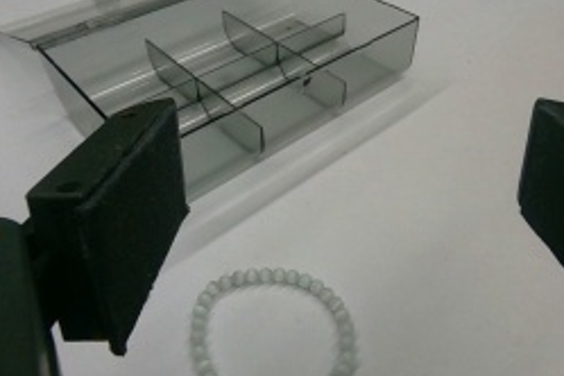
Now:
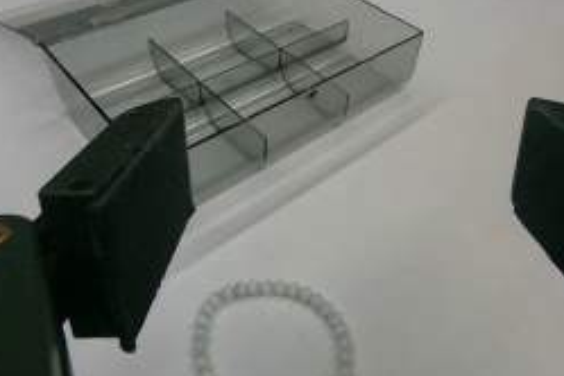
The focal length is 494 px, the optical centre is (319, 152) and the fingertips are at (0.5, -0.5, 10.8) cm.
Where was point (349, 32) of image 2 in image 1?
[347, 25]
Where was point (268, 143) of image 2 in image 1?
[264, 134]
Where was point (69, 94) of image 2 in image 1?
[68, 97]
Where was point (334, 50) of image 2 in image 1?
[332, 44]
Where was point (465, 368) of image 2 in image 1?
[472, 351]
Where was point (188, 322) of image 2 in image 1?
[186, 312]
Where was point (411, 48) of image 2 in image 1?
[407, 35]
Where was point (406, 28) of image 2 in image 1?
[402, 14]
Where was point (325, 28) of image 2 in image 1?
[321, 21]
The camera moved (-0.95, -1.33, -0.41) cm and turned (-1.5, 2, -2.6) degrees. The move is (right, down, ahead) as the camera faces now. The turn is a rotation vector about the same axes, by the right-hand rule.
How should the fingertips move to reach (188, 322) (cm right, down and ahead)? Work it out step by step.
In image 1: (186, 312)
Lens distortion: small
Without the rotation = (186, 312) rotated by (1.5, -2, 2.6) degrees = (162, 293)
Parallax in y = 293 − 322 = -29 px
Pixels from centre = 293 − 152 = 141 px
Depth = (focal length × move down − pixels from centre × move ahead) / parallax = (494 × (-1.33) − 141 × (-0.41)) / (-29) = (-657.02 − (-57.81)) / (-29) = -599.21 / (-29) = 20.7 cm
Right of the camera = (x − centre x) × depth / focal length = (188 − 319) × 20.7 / 494 = -5.5 cm
Down from the camera = (y − centre y) × depth / focal length = (322 − 152) × 20.7 / 494 = 7.1 cm
From the fingertips = (right, down, depth) − fingertips = (-5.5, 7.1, 20.7) − (0.5, -0.5, 10.8) = (-6.0, 7.6, 9.9) cm
Is that point where the fingertips would close? no
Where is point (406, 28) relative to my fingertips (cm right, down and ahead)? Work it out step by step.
In image 1: (402, 14)
Lens distortion: small
Without the rotation = (402, 14) rotated by (1.5, -2, 2.6) degrees = (391, 4)
Parallax in y = 4 − 28 = -24 px
Pixels from centre = 4 − 152 = -148 px
Depth = (focal length × move down − pixels from centre × move ahead) / parallax = (494 × (-1.33) − (-148) × (-0.41)) / (-24) = (-657.02 − 60.68) / (-24) = -717.7 / (-24) = 29.9 cm
Right of the camera = (x − centre x) × depth / focal length = (406 − 319) × 29.9 / 494 = 5.3 cm
Down from the camera = (y − centre y) × depth / focal length = (28 − 152) × 29.9 / 494 = -7.5 cm
From the fingertips = (right, down, depth) − fingertips = (5.3, -7.5, 29.9) − (0.5, -0.5, 10.8) = (4.8, -7.0, 19.1) cm
Is that point where the fingertips would close? no
